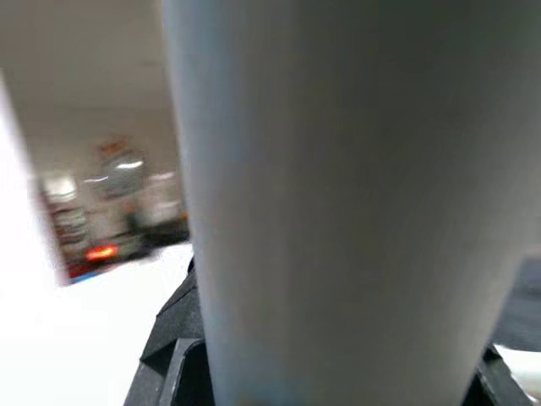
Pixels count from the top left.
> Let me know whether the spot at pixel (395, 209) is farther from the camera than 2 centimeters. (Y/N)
Y
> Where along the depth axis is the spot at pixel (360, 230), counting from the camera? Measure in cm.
Roughly 4.5 centimeters.
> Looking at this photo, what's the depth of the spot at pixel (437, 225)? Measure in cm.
Roughly 4.5 centimeters from the viewpoint.
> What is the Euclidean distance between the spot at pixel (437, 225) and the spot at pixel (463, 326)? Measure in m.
Somewhere around 0.022 meters.
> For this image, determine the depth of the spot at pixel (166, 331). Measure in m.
Looks like 0.066 meters.
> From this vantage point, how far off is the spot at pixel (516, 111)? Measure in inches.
It's 1.6 inches away.
